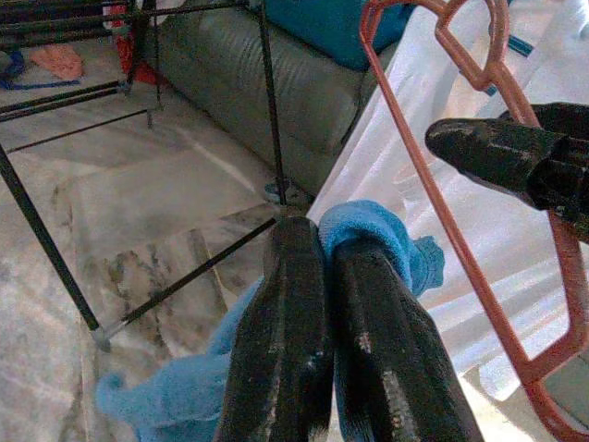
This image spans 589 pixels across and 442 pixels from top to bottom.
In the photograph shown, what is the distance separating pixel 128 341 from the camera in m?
0.751

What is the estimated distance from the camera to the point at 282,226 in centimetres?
8.8

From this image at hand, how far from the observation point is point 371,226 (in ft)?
0.270

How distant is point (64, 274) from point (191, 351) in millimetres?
284

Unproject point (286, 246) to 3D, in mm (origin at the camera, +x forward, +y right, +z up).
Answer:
(79, -2, -5)

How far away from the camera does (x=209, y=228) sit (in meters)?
0.977

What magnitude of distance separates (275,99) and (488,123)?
790mm

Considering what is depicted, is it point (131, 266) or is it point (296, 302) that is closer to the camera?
point (296, 302)

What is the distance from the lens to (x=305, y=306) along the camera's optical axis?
64mm

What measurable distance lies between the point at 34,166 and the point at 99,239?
0.978 ft

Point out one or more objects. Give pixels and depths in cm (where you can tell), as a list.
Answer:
- hanger [434,176]
- cloth [369,235]: 8.3 cm

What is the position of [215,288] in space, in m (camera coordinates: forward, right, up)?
(0.871, -0.181, -0.157)

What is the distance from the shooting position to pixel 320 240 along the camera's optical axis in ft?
0.278

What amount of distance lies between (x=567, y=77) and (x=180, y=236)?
0.827m

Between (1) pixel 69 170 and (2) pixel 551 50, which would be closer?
(2) pixel 551 50

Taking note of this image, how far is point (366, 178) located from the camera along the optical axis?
53.3cm

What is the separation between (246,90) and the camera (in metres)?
0.995
